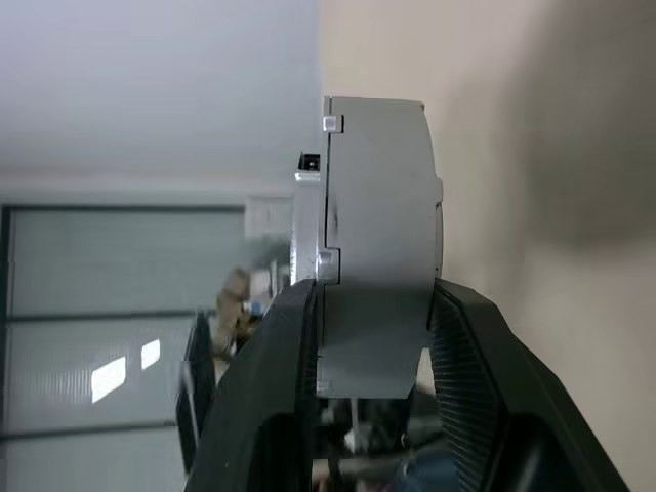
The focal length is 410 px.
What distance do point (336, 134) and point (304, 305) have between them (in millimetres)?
45

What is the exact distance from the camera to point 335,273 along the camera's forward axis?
9.0 cm

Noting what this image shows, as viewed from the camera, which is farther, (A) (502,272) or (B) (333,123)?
(A) (502,272)

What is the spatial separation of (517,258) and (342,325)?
0.416 ft

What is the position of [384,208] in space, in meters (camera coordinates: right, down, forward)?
(0.014, -0.009, 0.093)

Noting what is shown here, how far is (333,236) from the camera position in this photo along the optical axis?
91mm

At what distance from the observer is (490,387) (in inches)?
2.49

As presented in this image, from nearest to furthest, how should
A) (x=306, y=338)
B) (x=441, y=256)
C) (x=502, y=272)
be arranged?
(x=306, y=338)
(x=441, y=256)
(x=502, y=272)

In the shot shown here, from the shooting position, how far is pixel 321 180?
0.095 metres

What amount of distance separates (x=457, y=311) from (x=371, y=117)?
5.3 cm

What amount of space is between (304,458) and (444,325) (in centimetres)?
3.9

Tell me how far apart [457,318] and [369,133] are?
49 millimetres

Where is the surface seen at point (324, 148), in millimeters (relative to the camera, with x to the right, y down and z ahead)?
(0, -24, 98)

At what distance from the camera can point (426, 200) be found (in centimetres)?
9.4

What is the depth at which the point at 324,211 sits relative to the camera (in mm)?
92

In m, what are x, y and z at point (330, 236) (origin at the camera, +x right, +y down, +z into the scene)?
(0.001, -0.002, 0.091)

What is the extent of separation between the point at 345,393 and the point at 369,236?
0.043 metres

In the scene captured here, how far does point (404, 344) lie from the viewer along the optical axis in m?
0.096

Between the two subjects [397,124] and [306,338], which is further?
[397,124]

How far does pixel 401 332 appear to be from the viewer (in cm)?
9.5

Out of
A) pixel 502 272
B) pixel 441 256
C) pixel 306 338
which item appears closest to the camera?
pixel 306 338

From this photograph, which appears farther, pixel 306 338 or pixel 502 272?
pixel 502 272

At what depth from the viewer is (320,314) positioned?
0.304 ft
